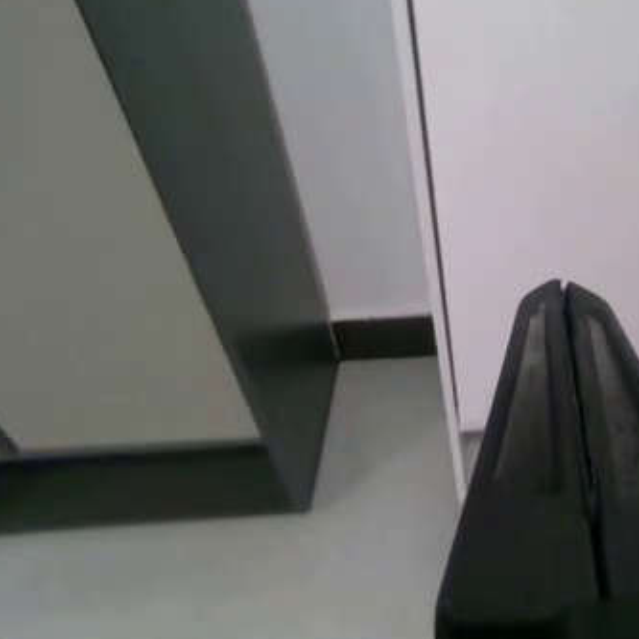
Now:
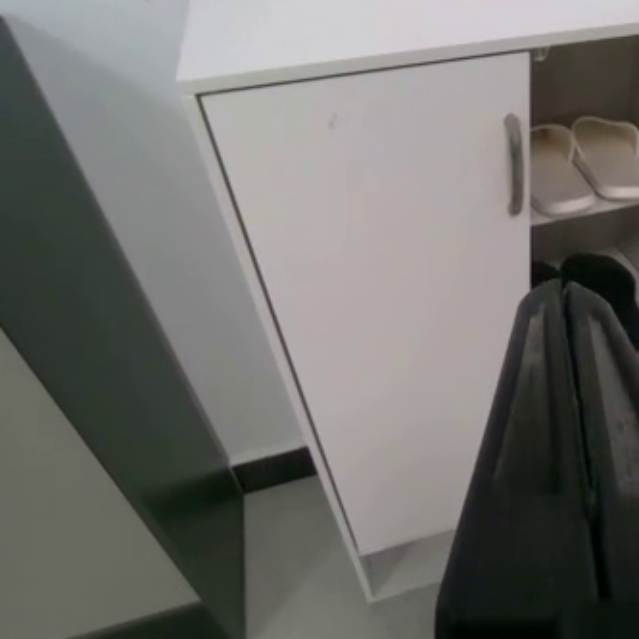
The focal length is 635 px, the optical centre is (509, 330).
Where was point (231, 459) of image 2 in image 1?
[332, 313]
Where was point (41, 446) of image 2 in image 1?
[81, 122]
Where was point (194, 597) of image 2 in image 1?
[255, 433]
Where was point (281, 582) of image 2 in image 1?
[362, 463]
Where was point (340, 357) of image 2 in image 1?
[492, 68]
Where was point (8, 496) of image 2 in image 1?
[43, 200]
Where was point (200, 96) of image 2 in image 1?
out of view
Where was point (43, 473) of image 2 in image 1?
[83, 172]
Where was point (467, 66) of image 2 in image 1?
out of view
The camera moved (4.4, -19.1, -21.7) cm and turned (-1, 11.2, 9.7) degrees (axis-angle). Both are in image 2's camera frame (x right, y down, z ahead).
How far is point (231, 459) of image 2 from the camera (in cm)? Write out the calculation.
Same point in image 1: (332, 313)
Lens distortion: small
Without the rotation = (332, 313) rotated by (1, -11.2, -9.7) degrees = (188, 344)
Parallax in y = 344 - 459 = -115 px
Pixels from centre = 344 - 330 = 14 px
Depth = (focal length * move down - pixels from centre * move ahead) / parallax = (635 * (-19.1) - 14 * (-21.7)) / (-115) = (-12128.5 - (-303.8)) / (-115) = -11824.7 / (-115) = 102.8 cm
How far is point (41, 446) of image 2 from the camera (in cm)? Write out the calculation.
Same point in image 1: (81, 122)
Lens distortion: small
Without the rotation = (81, 122) rotated by (1, -11.2, -9.7) degrees = (-171, 172)
Parallax in y = 172 - 446 = -274 px
Pixels from centre = 172 - 330 = -158 px
Depth = (focal length * move down - pixels from centre * move ahead) / parallax = (635 * (-19.1) - (-158) * (-21.7)) / (-274) = (-12128.5 - 3428.6) / (-274) = -15557.1 / (-274) = 56.8 cm
